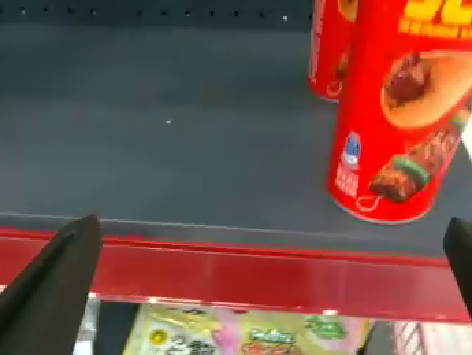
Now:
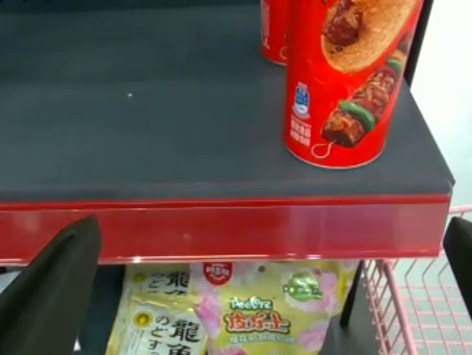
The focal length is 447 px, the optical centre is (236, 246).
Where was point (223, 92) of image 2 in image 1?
[265, 126]
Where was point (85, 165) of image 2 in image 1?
[117, 196]
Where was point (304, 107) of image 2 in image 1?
[354, 158]
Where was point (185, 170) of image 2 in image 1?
[221, 211]
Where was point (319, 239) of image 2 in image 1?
[357, 296]
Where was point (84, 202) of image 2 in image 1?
[113, 237]
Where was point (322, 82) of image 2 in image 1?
[377, 135]
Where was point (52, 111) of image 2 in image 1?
[88, 134]
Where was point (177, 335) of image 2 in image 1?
out of view
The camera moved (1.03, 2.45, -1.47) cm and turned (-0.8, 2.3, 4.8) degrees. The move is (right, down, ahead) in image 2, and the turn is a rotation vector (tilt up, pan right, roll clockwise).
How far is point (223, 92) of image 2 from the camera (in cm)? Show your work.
In image 1: (265, 126)
Lens distortion: small
Corrected for the turn = (265, 126) rotated by (0.8, -2.3, -4.8) degrees = (237, 118)
Disparity in y = 118 - 92 = 26 px
Pixels from centre = 118 - 246 = -128 px
Depth = (focal length × move down - pixels from centre × move ahead) / disparity = (447 × 2.45 - (-128) × (-1.47)) / 26 = (1095.15 - 188.16) / 26 = 906.99 / 26 = 34.9 cm
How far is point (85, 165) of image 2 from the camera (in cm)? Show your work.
In image 1: (117, 196)
Lens distortion: small
Corrected for the turn = (117, 196) rotated by (0.8, -2.3, -4.8) degrees = (93, 200)
Disparity in y = 200 - 165 = 35 px
Pixels from centre = 200 - 246 = -46 px
Depth = (focal length × move down - pixels from centre × move ahead) / disparity = (447 × 2.45 - (-46) × (-1.47)) / 35 = (1095.15 - 67.62) / 35 = 1027.53 / 35 = 29.4 cm
